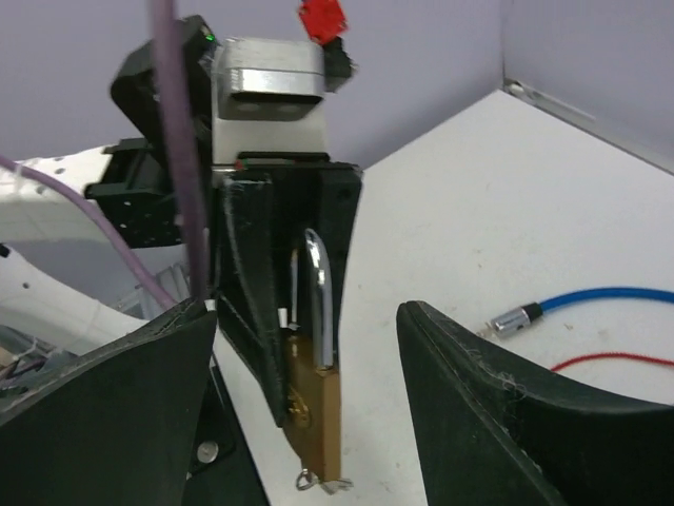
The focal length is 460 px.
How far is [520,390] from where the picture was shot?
74mm

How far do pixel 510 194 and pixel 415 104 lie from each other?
0.276 metres

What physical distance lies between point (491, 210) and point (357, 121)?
0.971ft

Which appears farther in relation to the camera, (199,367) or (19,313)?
(19,313)

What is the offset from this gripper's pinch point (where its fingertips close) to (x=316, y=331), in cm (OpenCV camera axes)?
(0.2, 1.6, 5.1)

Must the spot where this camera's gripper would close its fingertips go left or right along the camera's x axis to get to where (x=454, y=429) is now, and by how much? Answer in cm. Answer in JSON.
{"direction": "right", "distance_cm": 3.5}

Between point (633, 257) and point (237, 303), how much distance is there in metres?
0.570

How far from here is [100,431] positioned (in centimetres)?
7.0

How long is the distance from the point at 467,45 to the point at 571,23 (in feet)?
0.600

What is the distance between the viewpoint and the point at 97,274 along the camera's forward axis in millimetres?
789

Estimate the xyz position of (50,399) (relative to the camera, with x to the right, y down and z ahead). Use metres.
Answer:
(-0.043, 0.022, 0.065)

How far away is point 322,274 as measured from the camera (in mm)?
205

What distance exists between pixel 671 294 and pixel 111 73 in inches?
30.33

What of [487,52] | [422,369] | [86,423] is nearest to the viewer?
[86,423]

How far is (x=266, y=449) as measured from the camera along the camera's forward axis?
0.580m

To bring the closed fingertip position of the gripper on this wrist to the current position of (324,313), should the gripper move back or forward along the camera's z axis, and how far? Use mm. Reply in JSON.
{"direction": "forward", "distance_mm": 51}

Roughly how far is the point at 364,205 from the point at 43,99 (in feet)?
1.678

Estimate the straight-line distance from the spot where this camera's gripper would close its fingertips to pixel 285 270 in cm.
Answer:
8.3

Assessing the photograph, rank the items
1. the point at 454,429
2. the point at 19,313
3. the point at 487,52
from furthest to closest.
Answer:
the point at 487,52
the point at 19,313
the point at 454,429

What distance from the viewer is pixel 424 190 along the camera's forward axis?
0.797 metres

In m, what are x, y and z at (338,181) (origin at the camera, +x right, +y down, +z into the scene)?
(0.001, -0.035, 0.227)

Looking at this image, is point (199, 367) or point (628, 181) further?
point (628, 181)

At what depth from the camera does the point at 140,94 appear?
0.859ft

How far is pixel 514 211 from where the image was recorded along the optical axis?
0.714 m

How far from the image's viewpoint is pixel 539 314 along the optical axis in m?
0.581

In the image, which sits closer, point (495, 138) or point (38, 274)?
point (38, 274)

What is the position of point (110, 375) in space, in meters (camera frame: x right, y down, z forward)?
(-0.042, 0.022, 0.081)
